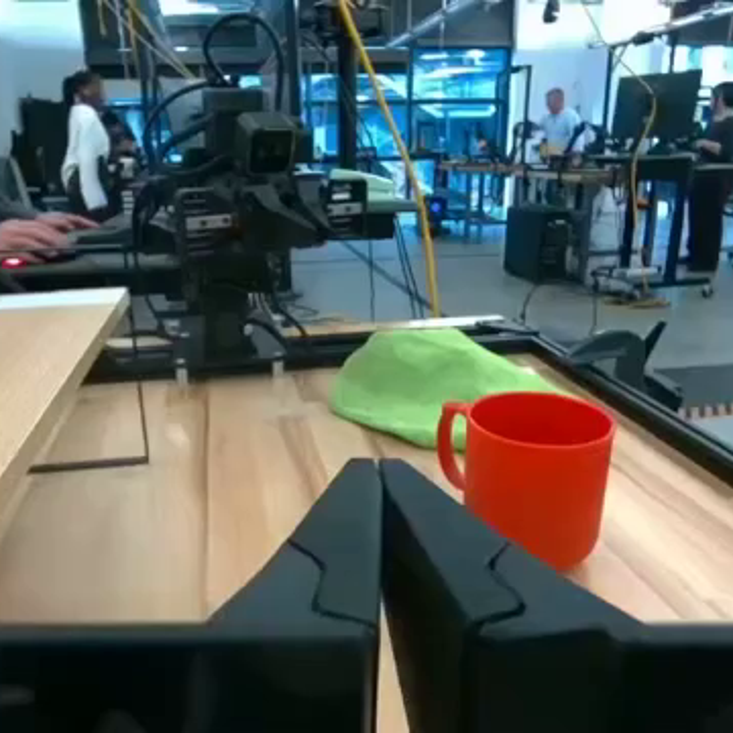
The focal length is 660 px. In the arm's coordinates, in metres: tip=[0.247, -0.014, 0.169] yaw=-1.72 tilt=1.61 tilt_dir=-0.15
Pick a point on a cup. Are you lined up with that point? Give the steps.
Cup: at (534, 477)
Where the gripper would land if lowered straight down: (384, 728)
Error right in the picture ≈ 0.104 m
Error up in the picture ≈ 0.233 m
Picture right, in the arm's axes = (cos(yaw), sin(yaw)) = (cos(-1.72), sin(-1.72)) = (-0.149, -0.989)
Picture up, in the arm's axes = (-sin(yaw), cos(yaw)) = (0.989, -0.149)
Move = error right · picture right + error up · picture up = 0.104 · (-0.149, -0.989) + 0.233 · (0.989, -0.149) = (0.215, -0.138) m
New position = tip + move = (0.247, -0.014) + (0.215, -0.138) = (0.462, -0.152) m
Length of the move = √(0.215² + (-0.138)²) = 0.255 m
Lined up (within 0.02 m)? 0.255 ≥ 0.02, so no
